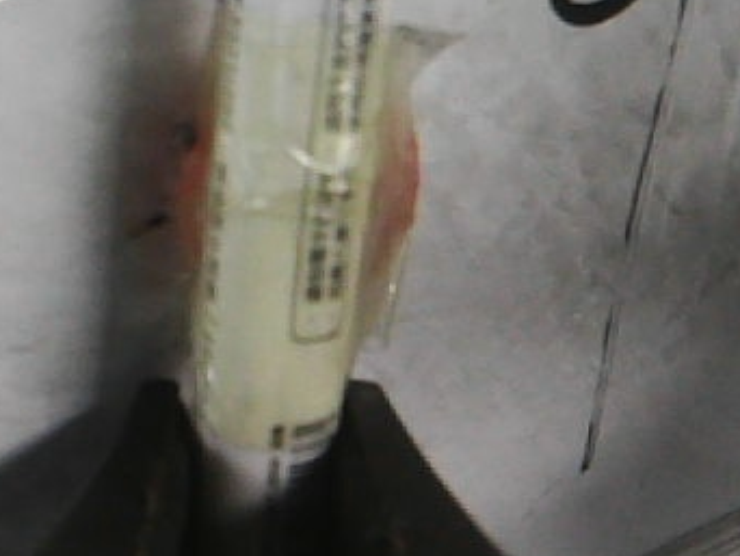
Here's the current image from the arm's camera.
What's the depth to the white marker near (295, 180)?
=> approx. 0.097 m
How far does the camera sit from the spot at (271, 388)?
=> approx. 0.102 m
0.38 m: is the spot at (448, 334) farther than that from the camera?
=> nope
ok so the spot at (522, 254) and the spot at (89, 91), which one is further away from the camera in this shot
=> the spot at (522, 254)
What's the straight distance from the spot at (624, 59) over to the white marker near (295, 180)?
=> approx. 0.087 m
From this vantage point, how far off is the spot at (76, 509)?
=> approx. 0.087 m
